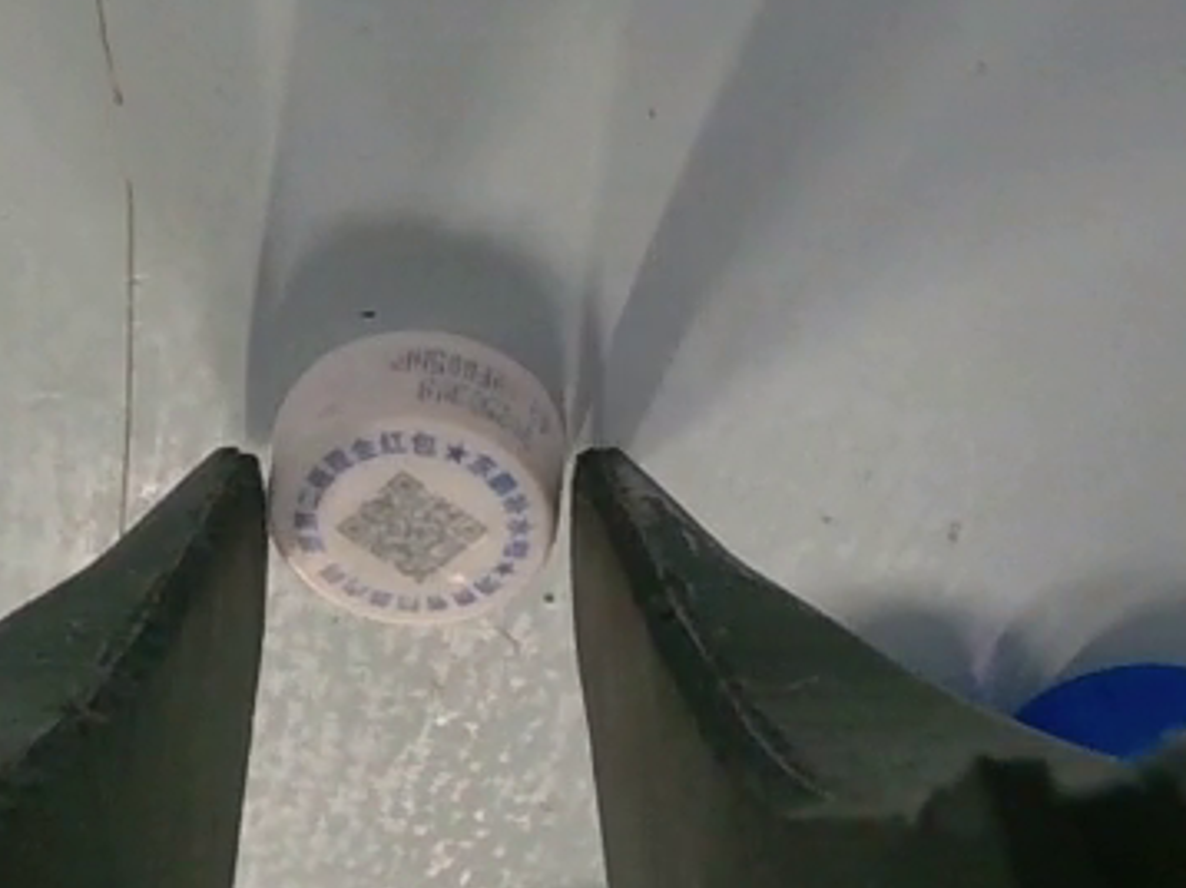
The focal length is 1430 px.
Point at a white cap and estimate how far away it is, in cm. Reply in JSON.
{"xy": [422, 422], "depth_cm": 13.9}
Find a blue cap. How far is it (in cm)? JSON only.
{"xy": [1114, 710], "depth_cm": 16.0}
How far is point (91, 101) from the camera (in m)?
0.132
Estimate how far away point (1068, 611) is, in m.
0.159
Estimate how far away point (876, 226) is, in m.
0.134
